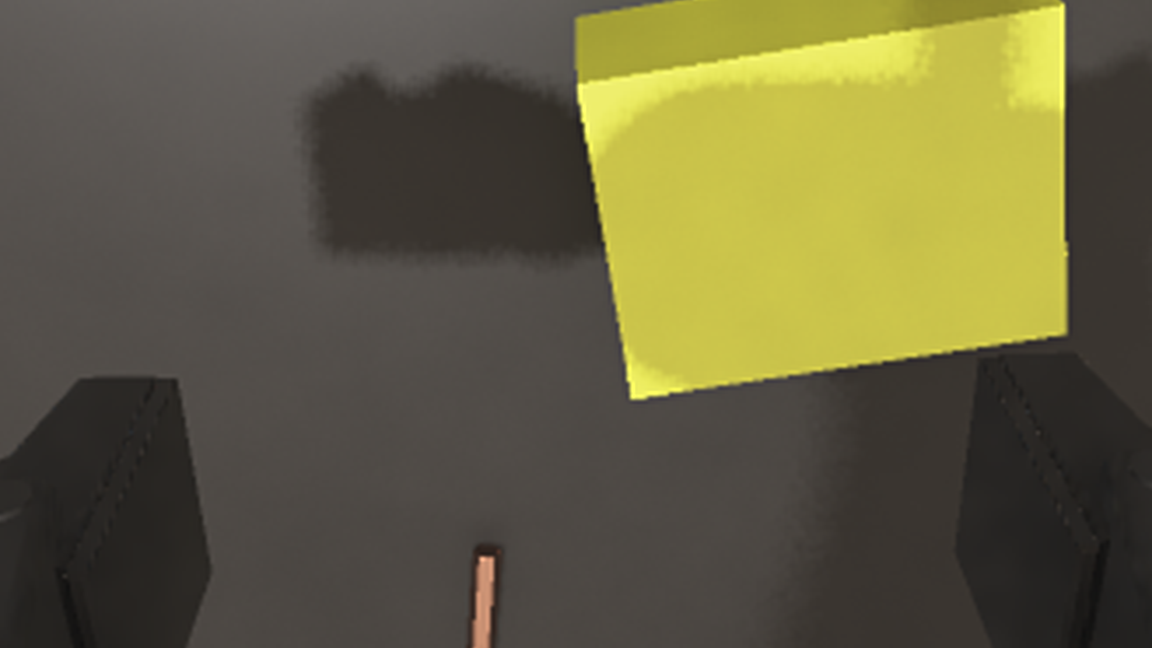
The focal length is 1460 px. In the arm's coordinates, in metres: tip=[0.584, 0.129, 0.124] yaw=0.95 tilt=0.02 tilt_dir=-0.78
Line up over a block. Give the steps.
Block: pixel (831, 169)
Where the gripper would land: (573, 44)
Gap right in the picture ≈ 0.036 m
Gap up in the picture ≈ -0.009 m
Picture right, in the arm's axes = (cos(yaw), sin(yaw)) = (cos(0.95), sin(0.95)) = (0.582, 0.813)
Picture up, in the arm's axes = (-sin(yaw), cos(yaw)) = (-0.813, 0.582)
Move = gap right × picture right + gap up × picture up = 0.036 × (0.582, 0.813) + (-0.009) × (-0.813, 0.582) = (0.028, 0.024) m
Target = tip + move = (0.584, 0.129) + (0.028, 0.024) = (0.612, 0.153) m
Distance to move = √(0.028² + 0.024²) = 0.037 m
Lined up before moving (within 0.02 m)? 0.037 ≥ 0.02, so no
